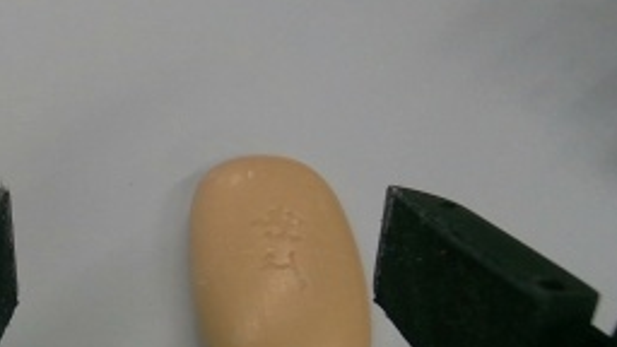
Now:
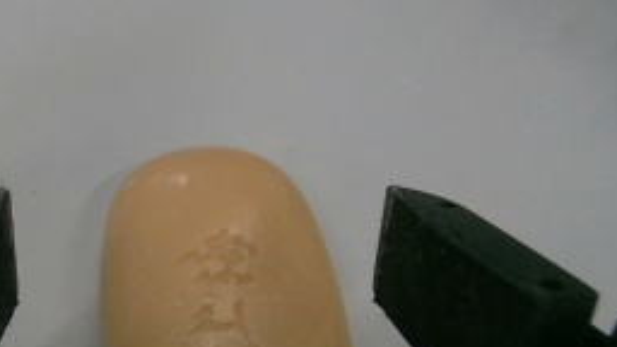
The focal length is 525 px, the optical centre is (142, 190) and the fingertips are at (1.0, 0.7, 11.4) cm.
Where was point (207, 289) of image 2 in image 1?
[269, 242]
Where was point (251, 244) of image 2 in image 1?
[299, 217]
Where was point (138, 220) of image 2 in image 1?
[218, 199]
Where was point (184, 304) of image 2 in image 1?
[254, 252]
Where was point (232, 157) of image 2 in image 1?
[283, 162]
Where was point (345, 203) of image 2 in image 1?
[358, 207]
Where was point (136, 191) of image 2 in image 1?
[215, 181]
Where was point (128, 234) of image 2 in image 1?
[211, 209]
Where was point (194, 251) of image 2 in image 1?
[259, 219]
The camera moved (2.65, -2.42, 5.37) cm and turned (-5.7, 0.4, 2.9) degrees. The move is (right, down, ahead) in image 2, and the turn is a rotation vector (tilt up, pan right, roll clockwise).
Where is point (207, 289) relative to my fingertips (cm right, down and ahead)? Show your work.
Same point in image 1: (269, 242)
Lens distortion: small
With the camera's turn undone = (269, 242) rotated by (5.7, -0.4, -2.9) degrees = (266, 183)
Parallax in y = 183 − 289 = -106 px
Pixels from centre = 183 − 190 = -7 px
Depth = (focal length × move down − pixels from centre × move ahead) / parallax = (525 × (-2.42) − (-7) × 5.37) / (-106) = (-1270.5 − (-37.59)) / (-106) = -1232.91 / (-106) = 11.6 cm
Right of the camera = (x − centre x) × depth / focal length = (207 − 142) × 11.6 / 525 = 1.4 cm
Down from the camera = (y − centre y) × depth / focal length = (289 − 190) × 11.6 / 525 = 2.2 cm
Offset = (right, down, depth) − fingertips = (1.4, 2.2, 11.6) − (1.0, 0.7, 11.4) = (0.4, 1.5, 0.2) cm
Between the fingers? maybe
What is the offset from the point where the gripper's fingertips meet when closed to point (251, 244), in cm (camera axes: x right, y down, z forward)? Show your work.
Same point in image 1: (299, 217)
Lens distortion: small
With the camera's turn undone = (299, 217) rotated by (5.7, -0.4, -2.9) degrees = (295, 157)
Parallax in y = 157 − 244 = -87 px
Pixels from centre = 157 − 190 = -33 px
Depth = (focal length × move down − pixels from centre × move ahead) / parallax = (525 × (-2.42) − (-33) × 5.37) / (-87) = (-1270.5 − (-177.21)) / (-87) = -1093.29 / (-87) = 12.6 cm
Right of the camera = (x − centre x) × depth / focal length = (251 − 142) × 12.6 / 525 = 2.6 cm
Down from the camera = (y − centre y) × depth / focal length = (244 − 190) × 12.6 / 525 = 1.3 cm
Offset = (right, down, depth) − fingertips = (2.6, 1.3, 12.6) − (1.0, 0.7, 11.4) = (1.6, 0.6, 1.2) cm
Between the fingers? maybe
